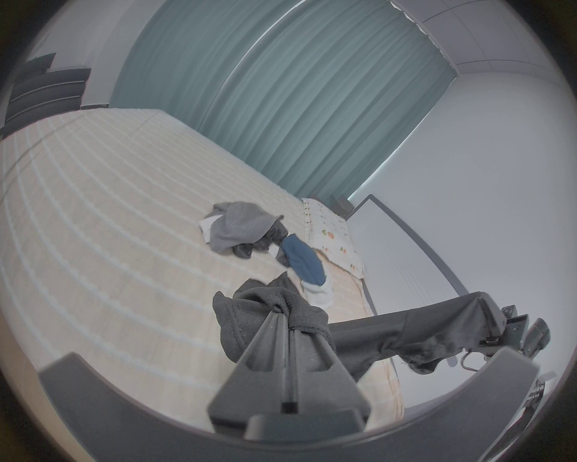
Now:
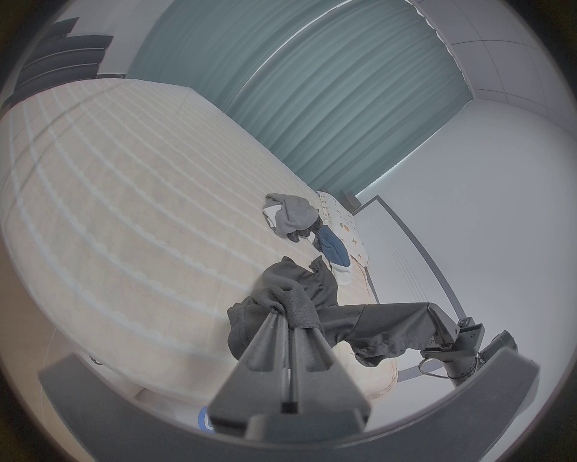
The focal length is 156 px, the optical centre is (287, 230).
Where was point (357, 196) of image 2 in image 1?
[349, 199]
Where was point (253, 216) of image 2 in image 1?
[182, 230]
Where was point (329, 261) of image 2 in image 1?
[300, 279]
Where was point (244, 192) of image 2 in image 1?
[180, 205]
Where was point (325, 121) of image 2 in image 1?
[301, 123]
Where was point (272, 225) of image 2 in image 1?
[207, 239]
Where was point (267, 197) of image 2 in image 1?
[213, 207]
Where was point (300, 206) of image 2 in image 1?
[245, 213]
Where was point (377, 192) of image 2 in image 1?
[370, 191]
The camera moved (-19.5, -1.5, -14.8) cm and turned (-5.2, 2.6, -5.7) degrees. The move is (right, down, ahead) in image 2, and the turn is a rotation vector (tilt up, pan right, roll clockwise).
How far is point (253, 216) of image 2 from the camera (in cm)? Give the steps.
Match in image 1: (182, 230)
Lens distortion: too large to triangulate
Depth ≈ 52.3 cm
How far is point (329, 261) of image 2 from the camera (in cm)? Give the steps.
Match in image 1: (300, 279)
Lens distortion: small
With the camera's turn undone = (300, 279) rotated by (5.2, -2.6, 5.7) degrees = (289, 264)
Disparity in x = 289 - 329 = -40 px
Pixels from centre = 289 - 287 = 2 px
Depth = (focal length * move right - pixels from centre * move ahead) / disparity = (156 * (-19.5) - 2 * (-14.8)) / (-40) = (-3042 - (-29.6)) / (-40) = -3012.4 / (-40) = 75.3 cm
